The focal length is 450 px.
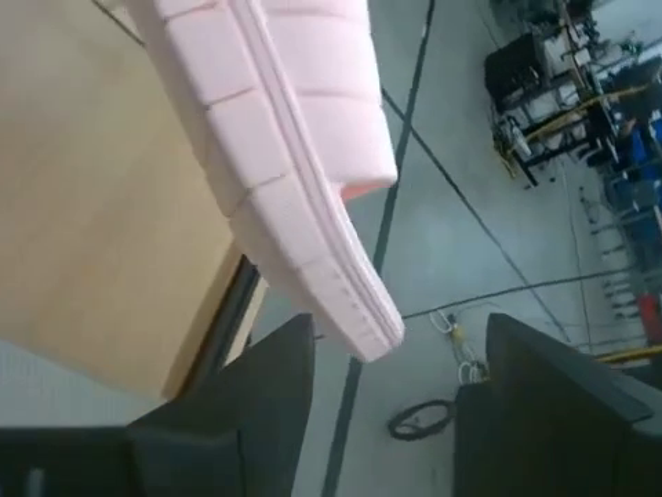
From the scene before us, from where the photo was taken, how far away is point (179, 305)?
238 mm

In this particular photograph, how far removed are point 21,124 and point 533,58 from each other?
5.359 metres

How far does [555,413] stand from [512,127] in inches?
197.90

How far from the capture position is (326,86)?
4.65 inches

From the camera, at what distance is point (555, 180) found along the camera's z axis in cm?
534.1

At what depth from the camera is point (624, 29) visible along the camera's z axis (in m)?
4.521

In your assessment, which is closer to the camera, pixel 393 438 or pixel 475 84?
pixel 393 438

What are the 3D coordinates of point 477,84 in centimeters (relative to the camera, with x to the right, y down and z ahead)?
(154.2, -170.8, 454.6)

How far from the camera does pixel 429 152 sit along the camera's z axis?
311.9 centimetres

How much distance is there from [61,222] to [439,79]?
12.793ft

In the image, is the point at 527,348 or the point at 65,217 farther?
the point at 65,217

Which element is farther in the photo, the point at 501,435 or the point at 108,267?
the point at 501,435

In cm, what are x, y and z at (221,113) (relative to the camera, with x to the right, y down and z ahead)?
(-2.6, -3.2, 11.0)

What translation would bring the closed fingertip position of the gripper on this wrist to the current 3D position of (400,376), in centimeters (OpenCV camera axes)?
(31.3, 58.1, 196.7)

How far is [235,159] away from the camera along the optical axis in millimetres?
111

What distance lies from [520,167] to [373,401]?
12.146 ft

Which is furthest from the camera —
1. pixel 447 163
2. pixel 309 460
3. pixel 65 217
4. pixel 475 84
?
pixel 475 84

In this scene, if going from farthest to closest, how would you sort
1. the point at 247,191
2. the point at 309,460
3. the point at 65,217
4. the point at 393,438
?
the point at 393,438
the point at 309,460
the point at 65,217
the point at 247,191

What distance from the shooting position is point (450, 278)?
2768 mm

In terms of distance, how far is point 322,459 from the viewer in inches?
62.00

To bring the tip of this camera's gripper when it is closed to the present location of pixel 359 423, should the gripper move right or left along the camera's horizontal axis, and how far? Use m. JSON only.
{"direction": "right", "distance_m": 0.099}

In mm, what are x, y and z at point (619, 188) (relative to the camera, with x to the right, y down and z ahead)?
(3584, -745, 5234)

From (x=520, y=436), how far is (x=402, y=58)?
3.522 metres

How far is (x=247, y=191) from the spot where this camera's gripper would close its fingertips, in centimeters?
5.1

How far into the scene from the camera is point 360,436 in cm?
175.7

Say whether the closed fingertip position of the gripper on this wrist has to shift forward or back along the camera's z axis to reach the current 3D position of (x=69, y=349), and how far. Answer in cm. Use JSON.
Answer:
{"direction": "forward", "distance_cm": 8.7}

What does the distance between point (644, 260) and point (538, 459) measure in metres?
6.202
